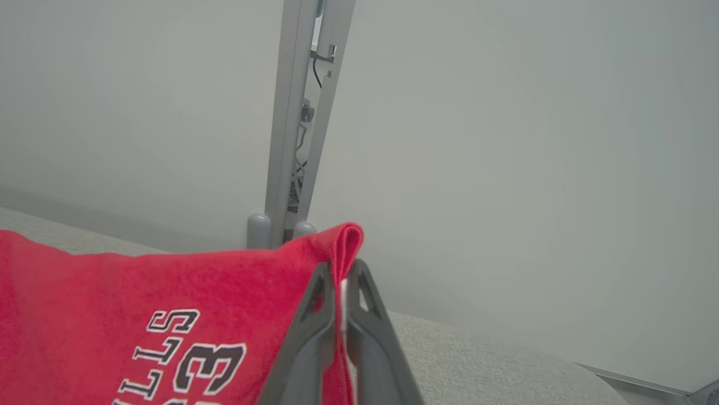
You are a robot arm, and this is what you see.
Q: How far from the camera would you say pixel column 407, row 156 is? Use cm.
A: 45.6 centimeters
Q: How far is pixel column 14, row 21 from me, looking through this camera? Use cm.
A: 35.6 centimeters
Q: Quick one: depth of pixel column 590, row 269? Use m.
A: 0.544 meters
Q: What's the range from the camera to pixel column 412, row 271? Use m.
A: 0.580 meters
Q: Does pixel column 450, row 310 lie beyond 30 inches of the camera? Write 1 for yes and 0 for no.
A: 0
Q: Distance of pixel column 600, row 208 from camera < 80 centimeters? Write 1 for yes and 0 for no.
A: 1
